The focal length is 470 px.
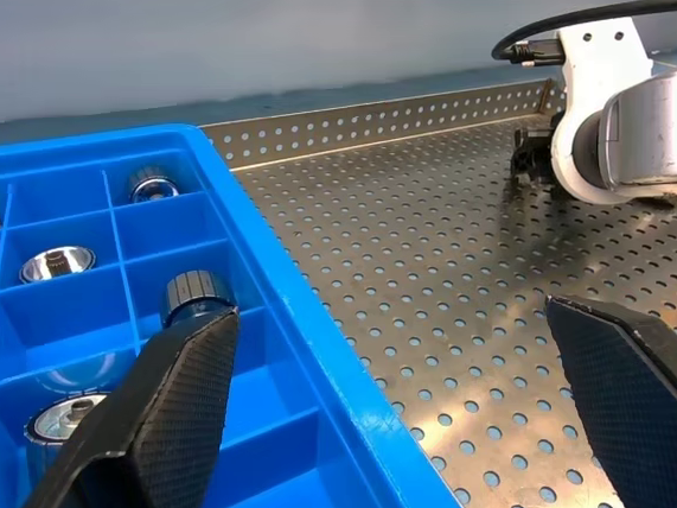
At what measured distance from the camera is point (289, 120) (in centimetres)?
43.3

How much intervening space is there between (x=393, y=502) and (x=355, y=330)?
0.14 m

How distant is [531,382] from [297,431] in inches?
5.28

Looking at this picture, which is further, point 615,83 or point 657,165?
point 615,83

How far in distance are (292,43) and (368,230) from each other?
30.7 centimetres

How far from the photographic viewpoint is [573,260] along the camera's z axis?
32.5 centimetres

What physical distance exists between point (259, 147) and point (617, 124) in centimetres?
29.1

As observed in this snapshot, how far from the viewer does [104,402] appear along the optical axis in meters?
0.07

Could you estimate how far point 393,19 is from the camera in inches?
22.58

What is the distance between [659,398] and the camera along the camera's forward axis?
0.07 metres

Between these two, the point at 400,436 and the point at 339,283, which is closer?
the point at 400,436

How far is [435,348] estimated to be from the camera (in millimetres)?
253

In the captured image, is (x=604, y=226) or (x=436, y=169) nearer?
(x=604, y=226)

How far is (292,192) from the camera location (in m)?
0.38

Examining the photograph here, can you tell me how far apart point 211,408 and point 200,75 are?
0.50 metres

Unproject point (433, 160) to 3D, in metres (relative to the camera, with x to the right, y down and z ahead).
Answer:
(0.092, -0.090, 0.448)

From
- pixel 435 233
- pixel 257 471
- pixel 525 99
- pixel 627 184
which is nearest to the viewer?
pixel 257 471

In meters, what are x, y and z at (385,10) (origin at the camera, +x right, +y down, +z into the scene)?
(0.058, -0.298, 0.563)

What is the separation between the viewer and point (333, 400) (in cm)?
14.7

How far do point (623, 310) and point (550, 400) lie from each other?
165mm

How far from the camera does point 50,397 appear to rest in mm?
177

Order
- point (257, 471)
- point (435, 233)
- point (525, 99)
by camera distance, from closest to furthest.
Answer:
point (257, 471) < point (435, 233) < point (525, 99)

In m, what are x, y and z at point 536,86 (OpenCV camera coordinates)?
(0.233, -0.198, 0.539)
